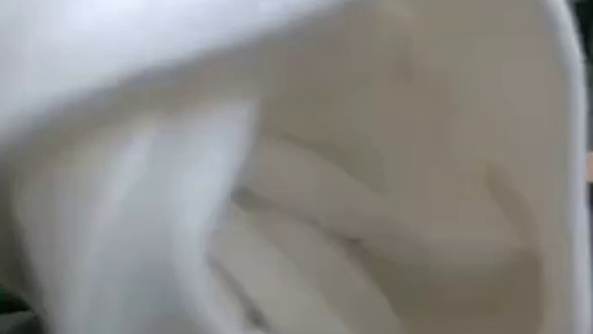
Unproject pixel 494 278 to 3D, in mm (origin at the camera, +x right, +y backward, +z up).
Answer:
(26, -74, -14)

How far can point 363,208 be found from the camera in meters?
0.078

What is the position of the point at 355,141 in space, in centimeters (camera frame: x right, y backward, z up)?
(0.8, -7.4, 0.3)

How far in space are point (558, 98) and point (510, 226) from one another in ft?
0.060

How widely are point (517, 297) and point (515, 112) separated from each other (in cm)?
2.4

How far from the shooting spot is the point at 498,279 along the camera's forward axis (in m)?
0.074

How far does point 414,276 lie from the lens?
0.260 ft

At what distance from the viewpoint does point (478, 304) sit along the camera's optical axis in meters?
0.076

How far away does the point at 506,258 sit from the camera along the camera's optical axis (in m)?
0.073

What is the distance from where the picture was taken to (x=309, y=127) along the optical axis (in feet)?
0.239

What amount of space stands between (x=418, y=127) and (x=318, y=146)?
0.013 meters

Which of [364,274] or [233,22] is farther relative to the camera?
[364,274]

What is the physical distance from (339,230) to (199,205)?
1.03 inches

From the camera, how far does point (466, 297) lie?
0.077m

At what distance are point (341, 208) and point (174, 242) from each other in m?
0.027

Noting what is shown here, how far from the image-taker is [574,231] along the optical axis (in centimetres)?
6.7

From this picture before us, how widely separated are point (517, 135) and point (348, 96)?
0.068ft

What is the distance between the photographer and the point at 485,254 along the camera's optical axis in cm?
7.4

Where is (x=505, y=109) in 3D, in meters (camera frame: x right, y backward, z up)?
(0.025, -0.066, 0.007)
